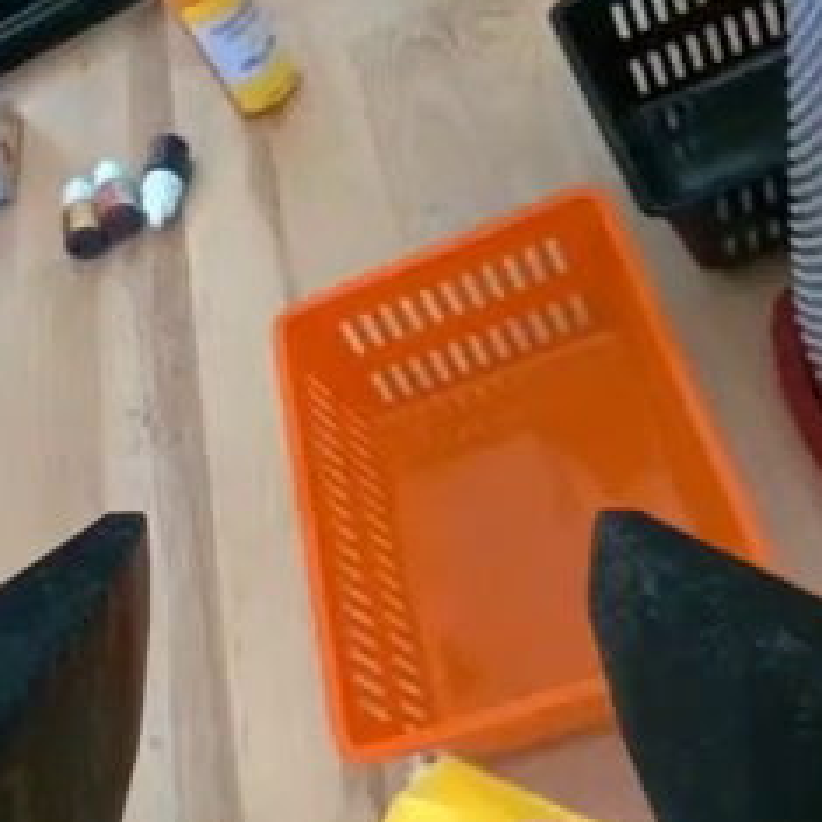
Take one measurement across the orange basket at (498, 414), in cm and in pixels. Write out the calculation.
True size ≈ 14.8 cm
Opposite edges: (394, 267), (584, 726)
Apparent size = √((584 − 394)² + (726 − 267)²) = 497 px
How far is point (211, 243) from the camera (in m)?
0.498
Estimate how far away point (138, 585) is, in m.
0.096
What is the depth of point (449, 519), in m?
0.365
